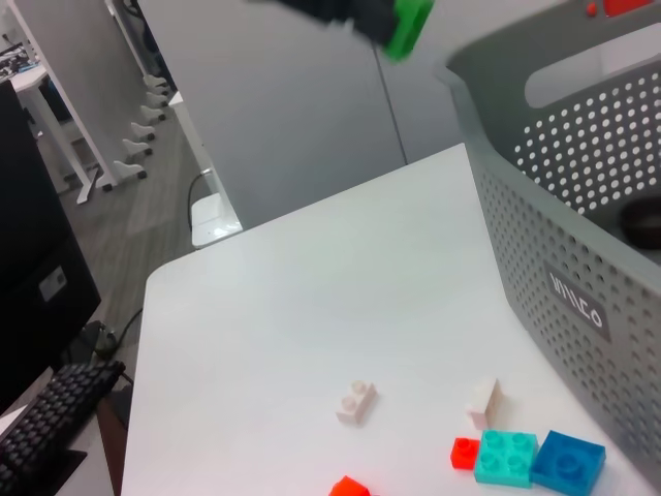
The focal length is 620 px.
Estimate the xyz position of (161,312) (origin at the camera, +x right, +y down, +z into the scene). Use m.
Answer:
(-0.178, 0.063, 0.635)

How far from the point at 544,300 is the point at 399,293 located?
185mm

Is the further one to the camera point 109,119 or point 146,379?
point 109,119

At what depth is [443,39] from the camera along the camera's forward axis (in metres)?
0.780

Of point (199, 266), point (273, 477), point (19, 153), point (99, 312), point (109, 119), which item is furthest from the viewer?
point (109, 119)

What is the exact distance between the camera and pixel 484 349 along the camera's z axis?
0.437m

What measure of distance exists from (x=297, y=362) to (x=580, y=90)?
287mm

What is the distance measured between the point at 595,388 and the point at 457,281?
0.626 ft

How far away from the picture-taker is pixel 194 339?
0.574 meters

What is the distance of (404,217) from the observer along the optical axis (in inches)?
24.69

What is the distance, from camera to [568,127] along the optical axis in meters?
0.445

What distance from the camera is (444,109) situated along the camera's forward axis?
2.791 ft

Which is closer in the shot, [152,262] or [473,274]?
[473,274]

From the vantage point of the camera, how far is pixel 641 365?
265mm

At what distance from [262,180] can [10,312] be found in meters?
0.354

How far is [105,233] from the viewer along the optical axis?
9.217 feet

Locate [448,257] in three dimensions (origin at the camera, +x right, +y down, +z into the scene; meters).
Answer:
(0.097, 0.007, 0.543)

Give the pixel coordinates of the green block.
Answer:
(409,26)
